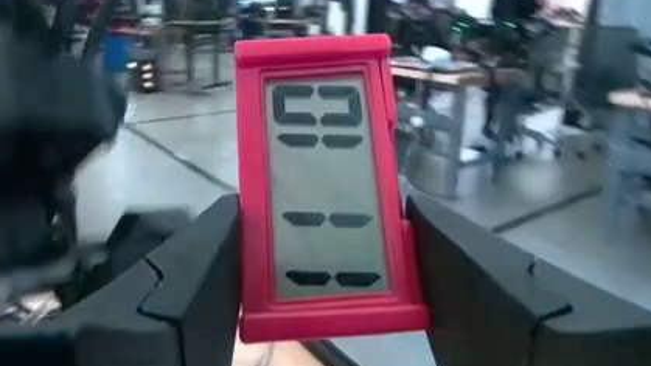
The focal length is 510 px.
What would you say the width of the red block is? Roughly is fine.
3 cm

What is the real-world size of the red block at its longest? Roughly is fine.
6 cm

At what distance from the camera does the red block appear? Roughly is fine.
10 cm

